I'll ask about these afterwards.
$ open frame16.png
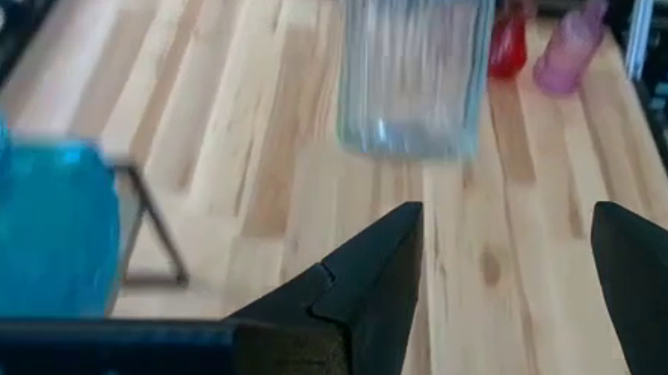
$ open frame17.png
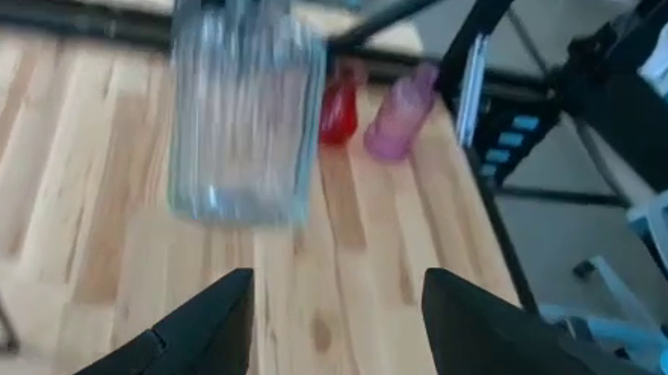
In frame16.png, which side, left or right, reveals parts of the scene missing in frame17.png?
left

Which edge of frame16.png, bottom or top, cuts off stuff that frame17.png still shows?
top

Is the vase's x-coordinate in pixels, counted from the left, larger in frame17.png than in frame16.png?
no

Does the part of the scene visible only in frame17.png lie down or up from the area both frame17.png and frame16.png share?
up

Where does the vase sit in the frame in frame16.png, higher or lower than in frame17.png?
higher

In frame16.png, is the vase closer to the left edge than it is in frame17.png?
no

